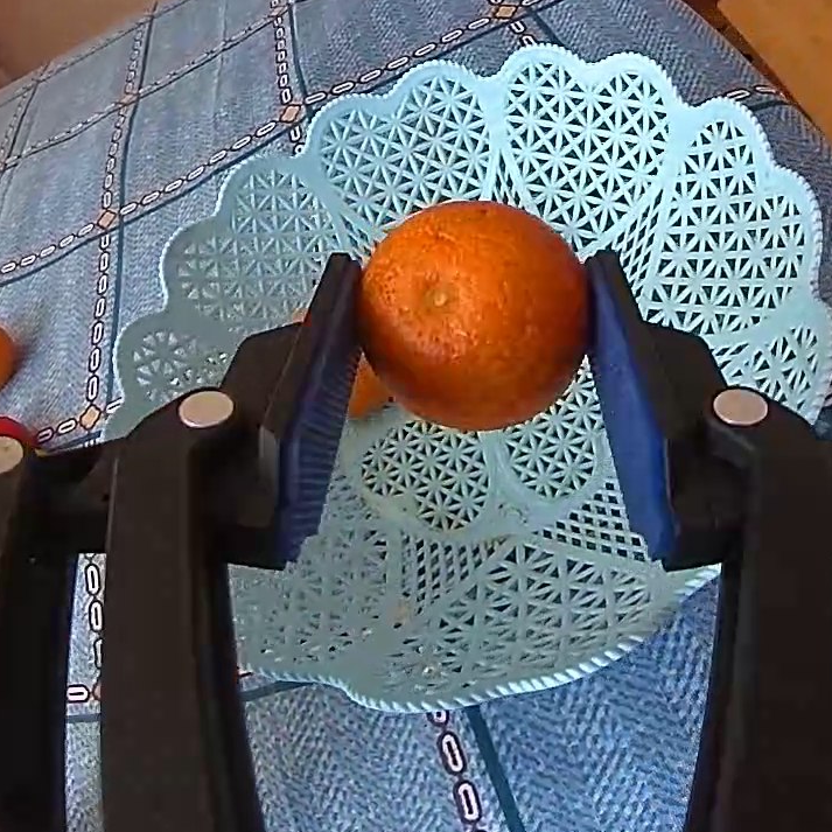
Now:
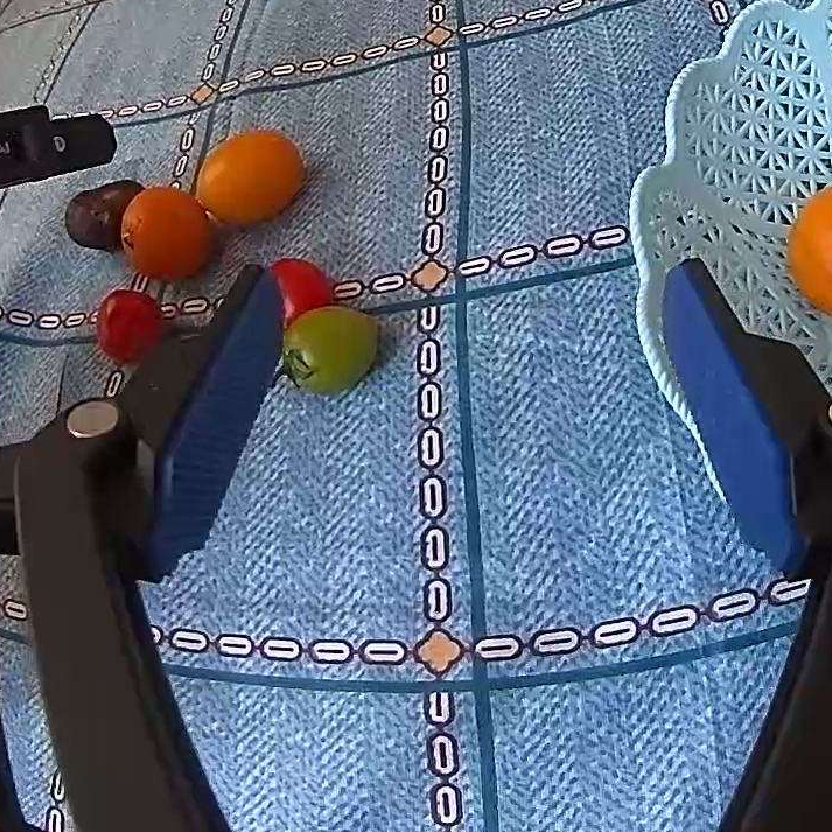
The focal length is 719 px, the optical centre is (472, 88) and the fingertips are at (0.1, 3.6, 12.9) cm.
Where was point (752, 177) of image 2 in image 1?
[261, 306]
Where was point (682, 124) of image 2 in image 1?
[173, 278]
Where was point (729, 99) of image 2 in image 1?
[229, 247]
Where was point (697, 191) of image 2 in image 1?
[198, 327]
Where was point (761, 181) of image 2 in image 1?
[272, 307]
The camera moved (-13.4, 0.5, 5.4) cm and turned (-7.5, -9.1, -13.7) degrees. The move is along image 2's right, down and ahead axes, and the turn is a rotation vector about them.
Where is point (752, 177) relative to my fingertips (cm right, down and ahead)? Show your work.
In image 1: (261, 306)
Lens distortion: too large to triangulate
Depth by eye ~ 20.5 cm
Right of the camera ~ 8.5 cm
Down from the camera ~ 2.7 cm
From the fingertips = (right, down, depth) - fingertips = (8.5, 2.7, 20.5) - (0.1, 3.6, 12.9) = (8.4, -0.9, 7.6) cm
If I closed now, would that point be between the fingertips? no
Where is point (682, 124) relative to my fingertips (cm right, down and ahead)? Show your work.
In image 1: (173, 278)
Lens distortion: too large to triangulate
Depth by eye ~ 19.4 cm
Right of the camera = (x - centre x) * depth / focal length = (682 - 472) * 19.4 / 719 = 5.7 cm
Down from the camera = (y - centre y) * depth / focal length = (124 - 88) * 19.4 / 719 = 1.0 cm
From the fingertips = (right, down, depth) - fingertips = (5.7, 1.0, 19.4) - (0.1, 3.6, 12.9) = (5.6, -2.6, 6.5) cm
If I closed now, would that point be between the fingertips? no
